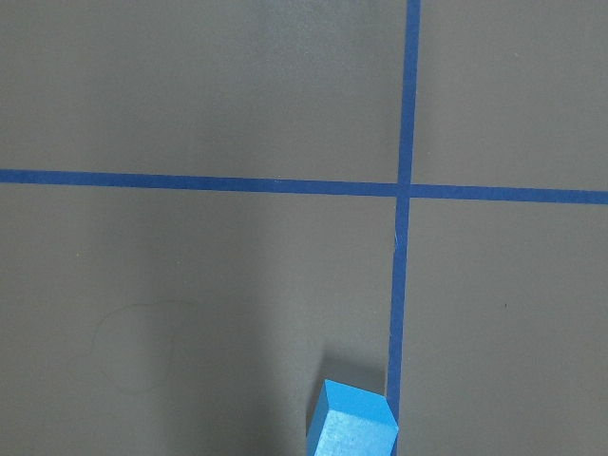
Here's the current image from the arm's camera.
1. How far is the surface at column 180, row 171 from me, looking through this camera?
The camera is separated from the surface at column 180, row 171 by 32.9 cm.
2. Any idea how far the surface at column 405, row 211 is from the surface at column 513, row 163?
A string stretched from the surface at column 405, row 211 to the surface at column 513, row 163 would measure 8.9 cm.
3. In this photo, does the surface at column 106, row 307 lie less than 75 cm from the point the shot was taken from?
yes
4. Tell me how far into the scene the surface at column 594, row 237 sits, measured from the camera.
In camera coordinates, the surface at column 594, row 237 has a depth of 33.3 cm.
